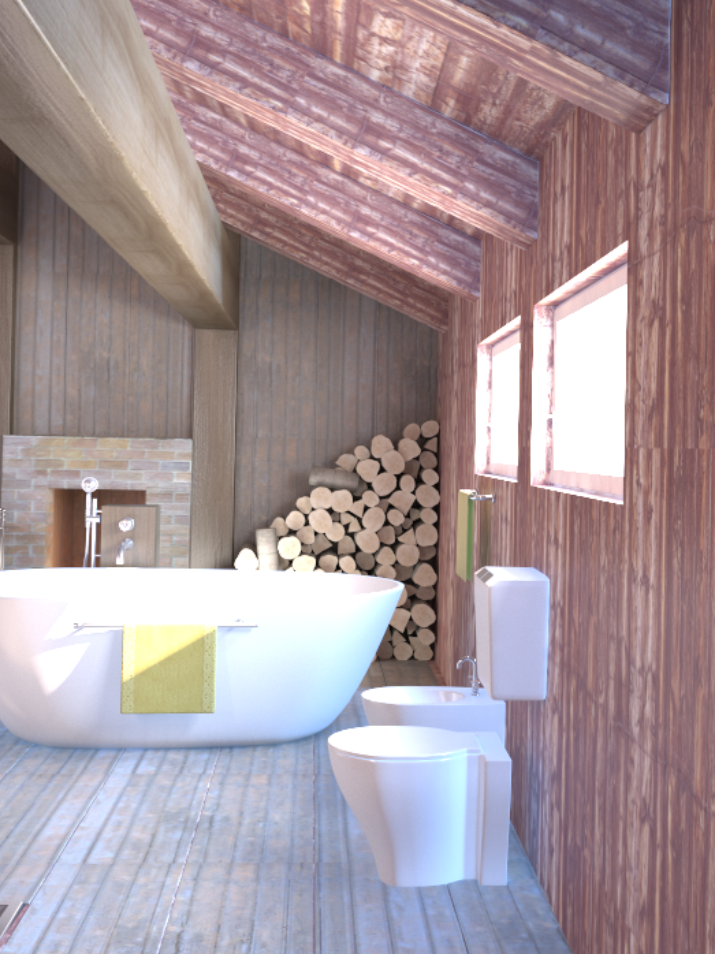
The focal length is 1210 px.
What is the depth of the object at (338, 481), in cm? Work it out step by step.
Endpoints: (308, 475), (361, 483)
Real size ~ 31.6 cm
Size in the image = sqrt((361 - 308)**2 + (483 - 475)**2) = 54 px
Distance = focal length * real size / size in the image = 1210 * 31.6 / 54 = 708.1 cm
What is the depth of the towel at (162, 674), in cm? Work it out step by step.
Endpoints: (121, 668), (216, 668)
Real size ~ 37.4 cm
Size in the image = 216 - 121 = 95 px
Distance = focal length * real size / size in the image = 1210 * 37.4 / 95 = 476.4 cm
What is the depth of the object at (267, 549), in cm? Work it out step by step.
Endpoints: (265, 528), (268, 570)
Real size ~ 24.7 cm
Size in the image = sqrt((268 - 265)**2 + (570 - 528)**2) = 42 px
Distance = focal length * real size / size in the image = 1210 * 24.7 / 42 = 711.6 cm
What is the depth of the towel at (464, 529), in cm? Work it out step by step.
Endpoints: (467, 489), (463, 579)
Real size ~ 37.7 cm
Size in the image = sqrt((467 - 463)**2 + (579 - 489)**2) = 90 px
Distance = focal length * real size / size in the image = 1210 * 37.7 / 90 = 506.9 cm
